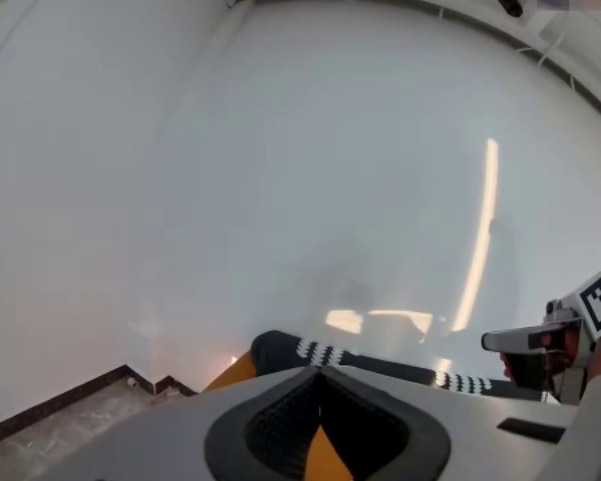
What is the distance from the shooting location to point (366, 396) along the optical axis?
0.181ft

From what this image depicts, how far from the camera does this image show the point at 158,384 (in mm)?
861

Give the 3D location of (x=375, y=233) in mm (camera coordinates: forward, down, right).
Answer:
(756, -33, 293)

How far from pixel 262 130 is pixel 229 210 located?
40.1 centimetres

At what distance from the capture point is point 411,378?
23.97 inches

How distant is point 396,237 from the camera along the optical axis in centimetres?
73.6

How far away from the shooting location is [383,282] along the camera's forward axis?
732 millimetres

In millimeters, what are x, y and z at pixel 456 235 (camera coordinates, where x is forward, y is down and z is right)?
(680, -36, 625)

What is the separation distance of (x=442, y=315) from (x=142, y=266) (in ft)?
4.961

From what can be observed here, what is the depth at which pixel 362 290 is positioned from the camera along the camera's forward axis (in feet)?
2.454

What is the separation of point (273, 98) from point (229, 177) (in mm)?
441

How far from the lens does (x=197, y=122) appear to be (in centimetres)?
98.9

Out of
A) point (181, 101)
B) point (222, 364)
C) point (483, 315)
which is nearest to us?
point (483, 315)

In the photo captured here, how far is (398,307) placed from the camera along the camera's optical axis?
0.709 meters

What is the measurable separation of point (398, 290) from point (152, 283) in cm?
123.8

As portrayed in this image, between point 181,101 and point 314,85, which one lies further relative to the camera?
point 181,101

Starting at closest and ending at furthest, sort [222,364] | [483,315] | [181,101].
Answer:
[483,315]
[222,364]
[181,101]

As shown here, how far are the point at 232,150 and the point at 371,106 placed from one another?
66.6cm

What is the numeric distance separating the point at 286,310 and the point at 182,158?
37.35 inches

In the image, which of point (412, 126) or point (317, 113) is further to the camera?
point (317, 113)

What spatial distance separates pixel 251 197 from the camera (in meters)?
0.879

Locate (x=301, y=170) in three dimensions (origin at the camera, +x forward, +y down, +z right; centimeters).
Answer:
(84.2, -29.6, 0.1)
